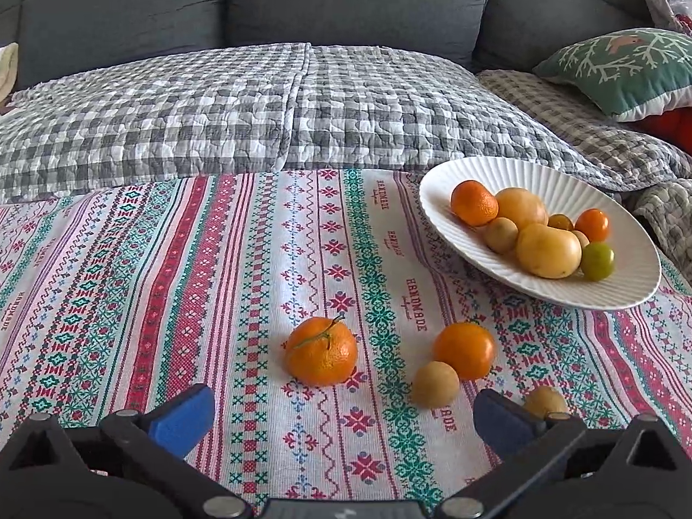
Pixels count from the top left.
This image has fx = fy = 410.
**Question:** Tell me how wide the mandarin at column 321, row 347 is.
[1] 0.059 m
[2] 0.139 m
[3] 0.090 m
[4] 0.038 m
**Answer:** [4]

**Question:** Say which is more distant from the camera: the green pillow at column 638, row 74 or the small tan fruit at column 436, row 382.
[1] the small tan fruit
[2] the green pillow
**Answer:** [2]

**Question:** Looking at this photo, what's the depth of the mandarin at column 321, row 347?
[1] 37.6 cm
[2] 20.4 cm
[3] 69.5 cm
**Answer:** [2]

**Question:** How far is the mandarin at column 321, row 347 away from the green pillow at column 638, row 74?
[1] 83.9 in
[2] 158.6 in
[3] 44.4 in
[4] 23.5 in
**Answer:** [4]

